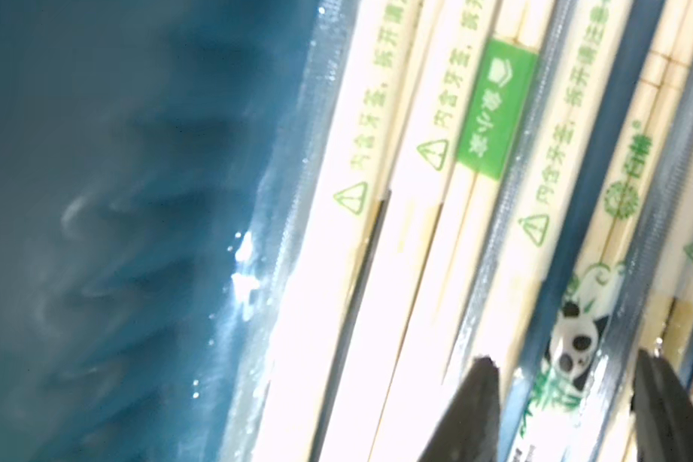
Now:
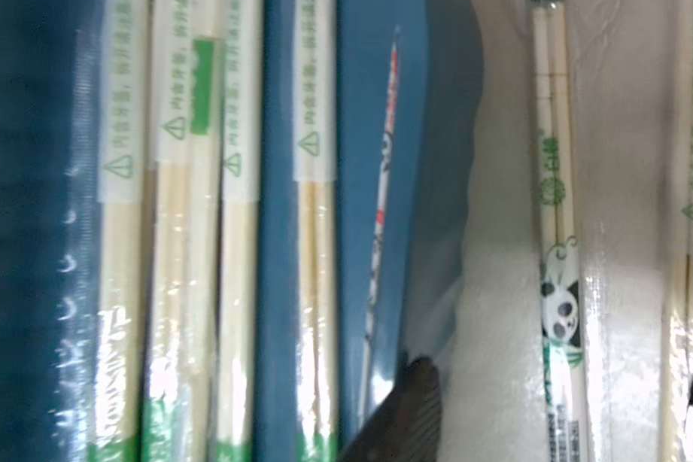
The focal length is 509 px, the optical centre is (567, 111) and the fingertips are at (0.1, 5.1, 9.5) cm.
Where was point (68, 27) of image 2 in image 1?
out of view
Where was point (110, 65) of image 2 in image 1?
[368, 50]
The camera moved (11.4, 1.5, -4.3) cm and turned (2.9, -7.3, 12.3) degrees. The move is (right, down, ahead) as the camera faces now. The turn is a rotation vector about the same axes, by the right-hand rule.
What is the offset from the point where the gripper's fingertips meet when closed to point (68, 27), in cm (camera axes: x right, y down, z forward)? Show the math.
Same point in image 1: out of view, so can't triangulate
Depth ≈ 16.6 cm
Right of the camera ≈ -16.4 cm
Down from the camera ≈ -2.5 cm
From the fingertips = (right, down, depth) - fingertips = (-16.4, -2.5, 16.6) - (0.1, 5.1, 9.5) = (-16.5, -7.6, 7.1) cm
Between the fingers? no
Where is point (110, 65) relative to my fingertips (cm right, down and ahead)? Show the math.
Same point in image 1: (368, 50)
Lens distortion: small
With the camera's turn undone = (368, 50) rotated by (-2.9, 7.3, -12.3) degrees = (434, 113)
Parallax in x = 434 - 110 = 324 px
Pixels from centre = 434 - 567 = -133 px
Depth = (focal length · move right - pixels from centre · move ahead) / parallax = (509 · 11.4 - (-133) · (-4.3)) / 324 = (5802.6 - 571.9) / 324 = 5230.7 / 324 = 16.1 cm
Right of the camera ≈ -14.5 cm
Down from the camera ≈ -1.3 cm
From the fingertips = (right, down, depth) - fingertips = (-14.5, -1.3, 16.1) - (0.1, 5.1, 9.5) = (-14.6, -6.4, 6.6) cm
Between the fingers? no
